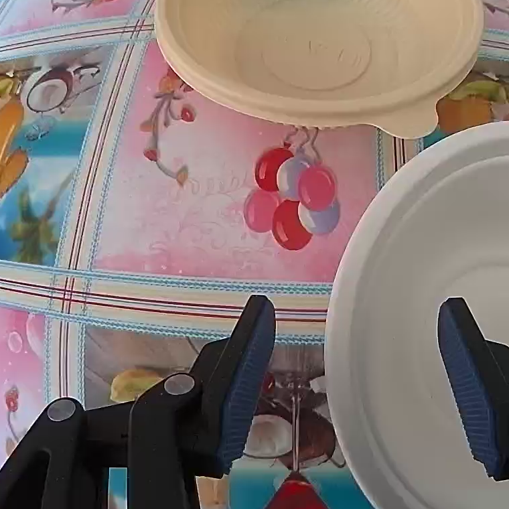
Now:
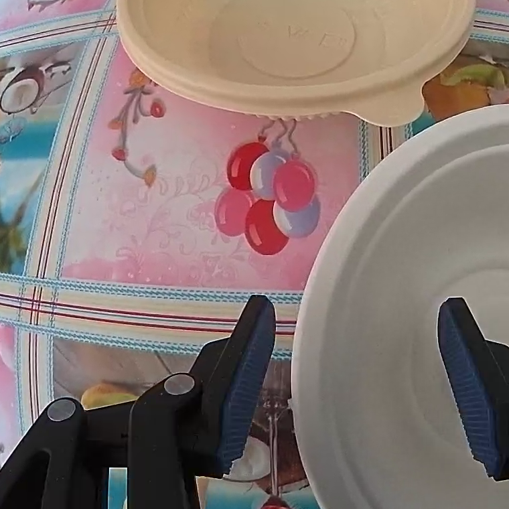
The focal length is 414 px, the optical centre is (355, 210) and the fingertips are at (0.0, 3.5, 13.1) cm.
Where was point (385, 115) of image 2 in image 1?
[401, 128]
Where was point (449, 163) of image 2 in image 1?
[456, 171]
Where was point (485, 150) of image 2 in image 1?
[489, 160]
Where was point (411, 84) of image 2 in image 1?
[425, 101]
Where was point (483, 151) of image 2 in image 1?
[487, 161]
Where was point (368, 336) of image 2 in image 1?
[387, 325]
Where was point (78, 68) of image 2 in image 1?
[107, 71]
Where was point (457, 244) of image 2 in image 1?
[463, 244]
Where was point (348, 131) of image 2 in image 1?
[366, 140]
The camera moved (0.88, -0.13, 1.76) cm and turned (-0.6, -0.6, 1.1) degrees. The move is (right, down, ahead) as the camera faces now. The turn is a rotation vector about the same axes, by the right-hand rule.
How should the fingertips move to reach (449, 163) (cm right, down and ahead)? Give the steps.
In image 1: (456, 171)
Lens distortion: too large to triangulate
Depth by eye ≈ 11.2 cm
Right of the camera = (x - centre x) · depth / focal length = (449 - 355) · 11.2 / 414 = 2.5 cm
Down from the camera = (y - centre y) · depth / focal length = (163 - 210) · 11.2 / 414 = -1.3 cm
From the fingertips = (right, down, depth) - fingertips = (2.5, -1.3, 11.2) - (0.0, 3.5, 13.1) = (2.5, -4.8, -1.9) cm
If I closed now, would that point be between the fingertips? no
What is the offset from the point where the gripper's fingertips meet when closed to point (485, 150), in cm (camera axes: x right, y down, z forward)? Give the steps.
In image 1: (489, 160)
Lens distortion: small
Without the rotation = (489, 160) rotated by (0.6, 0.6, -1.1) degrees = (493, 153)
Shift in x = 493 - 485 = 8 px, too small to triangulate
Depth by eye ≈ 11.5 cm
Right of the camera ≈ 3.8 cm
Down from the camera ≈ -1.7 cm
From the fingertips = (right, down, depth) - fingertips = (3.8, -1.7, 11.5) - (0.0, 3.5, 13.1) = (3.8, -5.2, -1.6) cm
If I closed now, would that point be between the fingertips? no
